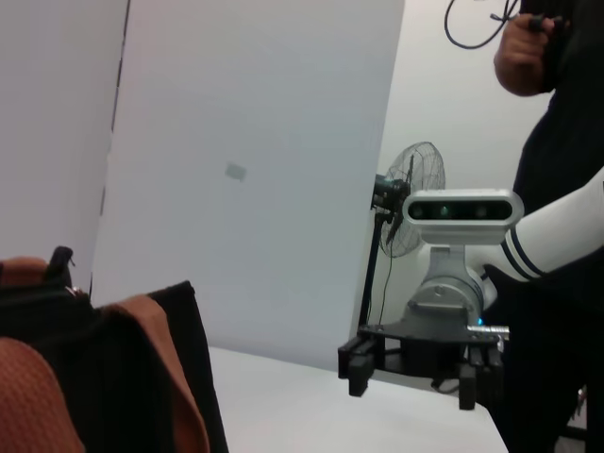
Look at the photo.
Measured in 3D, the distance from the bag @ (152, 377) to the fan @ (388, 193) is 240.2 cm.
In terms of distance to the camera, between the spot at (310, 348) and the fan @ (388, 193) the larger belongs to the fan @ (388, 193).
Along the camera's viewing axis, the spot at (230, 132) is 84.3 cm out.
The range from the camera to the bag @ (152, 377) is 26.6 cm.
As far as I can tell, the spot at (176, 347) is 29.5 cm from the camera.
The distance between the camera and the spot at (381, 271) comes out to 290.1 cm.
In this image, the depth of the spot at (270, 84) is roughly 83.3 cm.
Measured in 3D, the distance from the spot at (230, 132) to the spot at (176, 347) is 58.5 cm.
